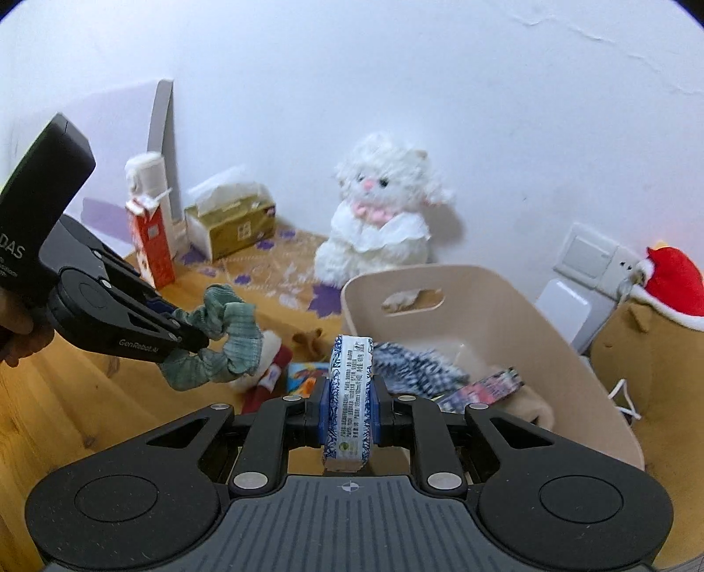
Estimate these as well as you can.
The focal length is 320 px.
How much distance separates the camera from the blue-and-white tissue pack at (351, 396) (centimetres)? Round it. 12 centimetres or so.
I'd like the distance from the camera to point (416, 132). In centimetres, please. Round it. It's about 42 centimetres away.
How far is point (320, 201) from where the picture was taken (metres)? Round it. Approximately 0.55 metres.
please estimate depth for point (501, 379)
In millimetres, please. 275 millimetres or so.
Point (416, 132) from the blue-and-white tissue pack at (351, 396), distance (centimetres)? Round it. 43 centimetres
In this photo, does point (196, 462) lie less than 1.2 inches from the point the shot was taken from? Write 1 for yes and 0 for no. 0
